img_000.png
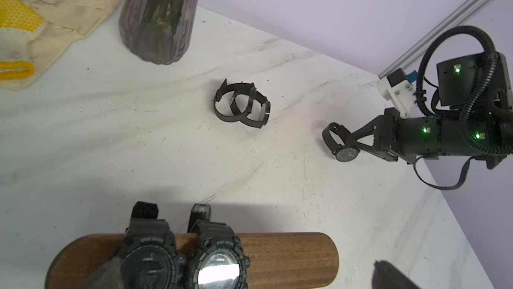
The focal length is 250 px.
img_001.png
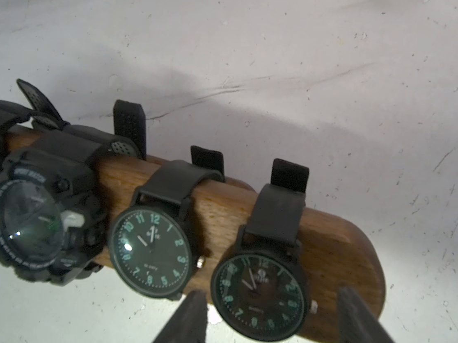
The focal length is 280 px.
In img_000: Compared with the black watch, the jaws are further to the right in the image.
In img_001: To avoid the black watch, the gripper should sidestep right.
